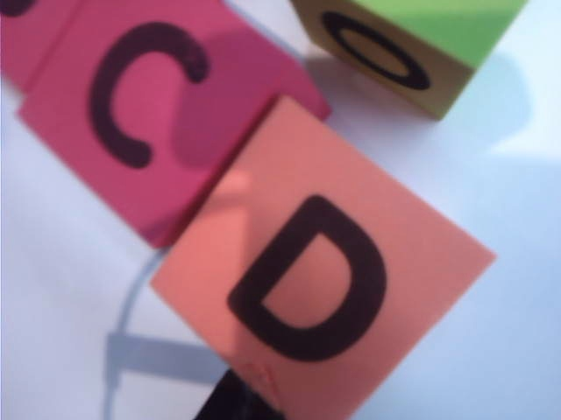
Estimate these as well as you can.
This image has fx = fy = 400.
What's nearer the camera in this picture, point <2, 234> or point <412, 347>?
point <412, 347>
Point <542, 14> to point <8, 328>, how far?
0.219m
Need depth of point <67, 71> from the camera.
0.093m
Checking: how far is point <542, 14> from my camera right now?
0.111m
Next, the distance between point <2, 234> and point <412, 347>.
0.166m
